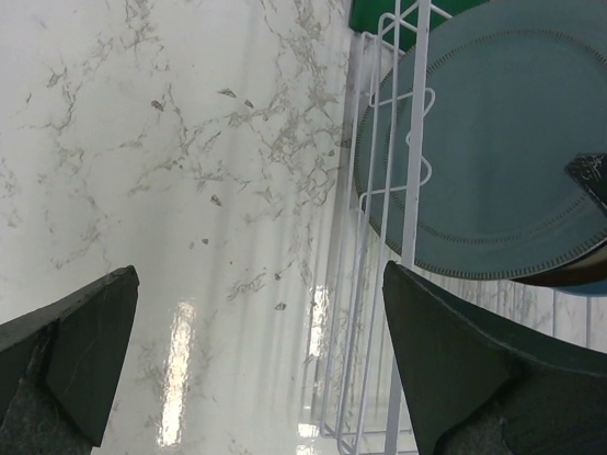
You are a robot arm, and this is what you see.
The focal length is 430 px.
For someone being photographed and looking back at this camera, is the grey-green plate @ [517, 69] on their left or right?
Answer: Left.
For the grey-green plate @ [517, 69] to come early in a sideways sweep across the picture, which side should the sweep start on, right or left?
Answer: Right.
